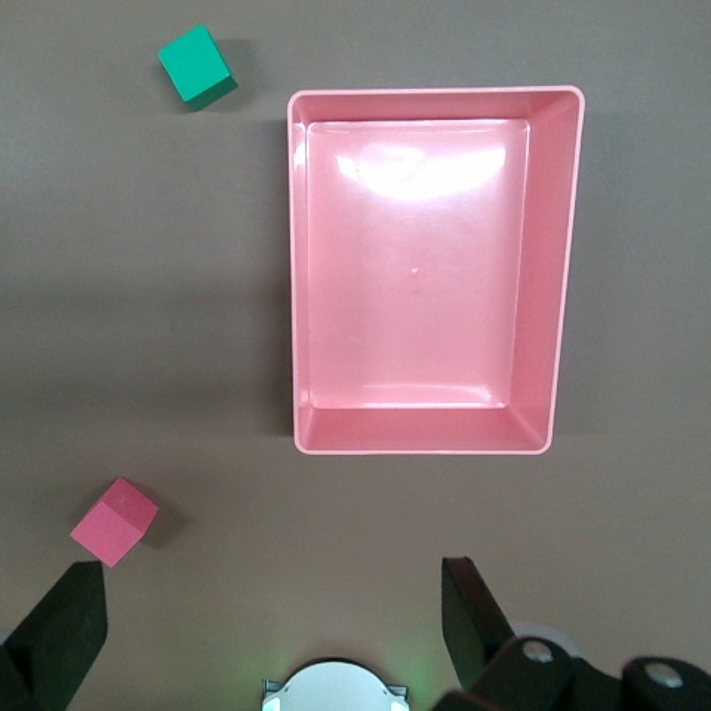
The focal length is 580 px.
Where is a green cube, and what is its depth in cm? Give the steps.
Position in the image: (200, 74)
Edges: (174, 81), (221, 55)
Span in the image = √((221 - 174)² + (81 - 55)²) = 54 px
Actual span ≈ 4.9 cm
Depth = focal length · actual span / span in the image = 580 · 4.9 / 54 = 52.6 cm
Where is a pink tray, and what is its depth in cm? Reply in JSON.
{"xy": [434, 193], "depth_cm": 57.6}
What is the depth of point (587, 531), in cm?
66.6
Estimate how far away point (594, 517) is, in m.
0.66
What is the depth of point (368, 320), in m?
0.61
